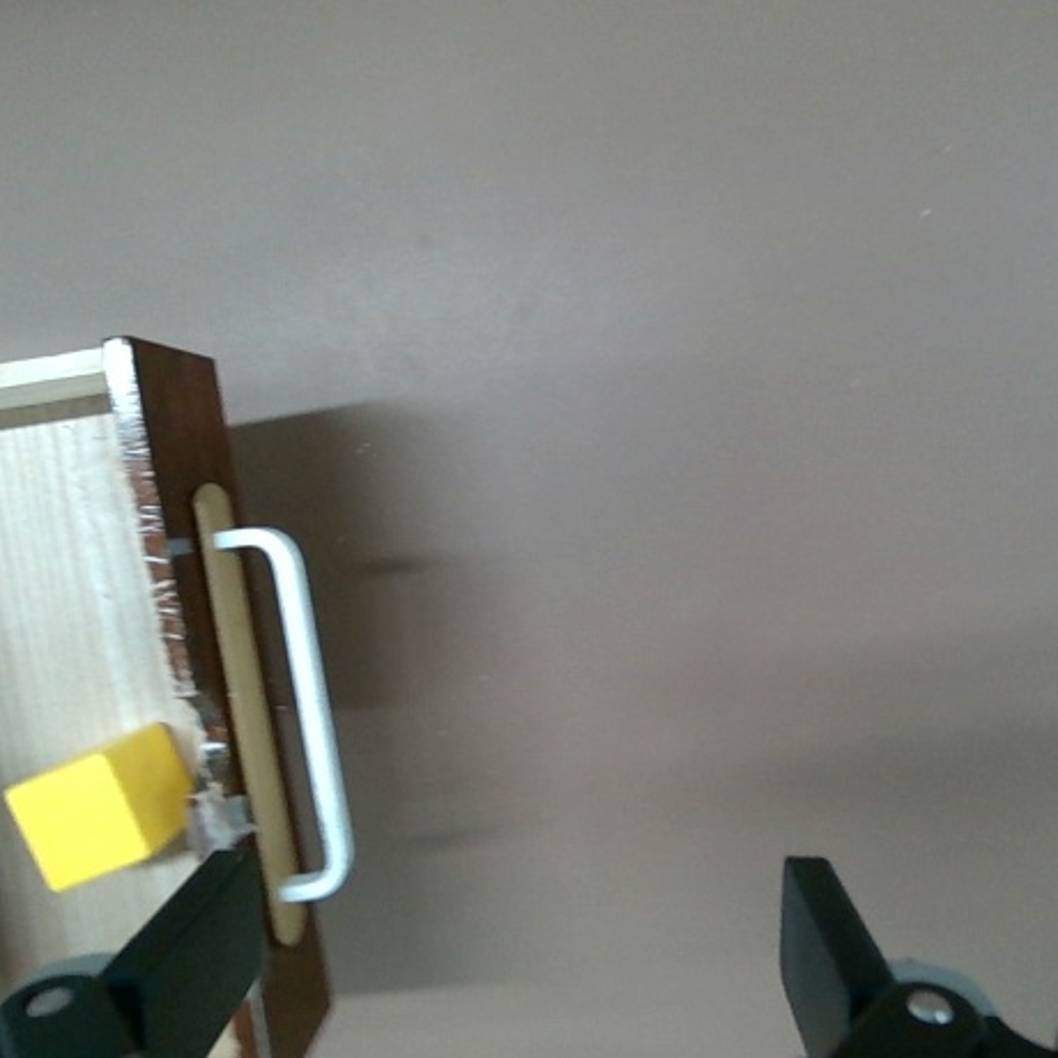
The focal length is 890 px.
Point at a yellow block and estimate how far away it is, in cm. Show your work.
Position in the image: (104, 810)
Edge pixels: (83, 757), (131, 864)
Apparent span = sqrt((131 - 83)^2 + (864 - 757)^2) = 117 px
Real span: about 5.0 cm
Depth = focal length * real span / apparent span = 890 * 5.0 / 117 = 38.0 cm
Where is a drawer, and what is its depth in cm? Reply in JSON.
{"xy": [33, 562], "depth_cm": 41.2}
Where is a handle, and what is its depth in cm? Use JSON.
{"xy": [293, 592], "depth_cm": 37.9}
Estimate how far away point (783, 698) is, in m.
0.51
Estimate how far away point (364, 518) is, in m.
0.52
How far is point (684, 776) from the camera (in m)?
0.52
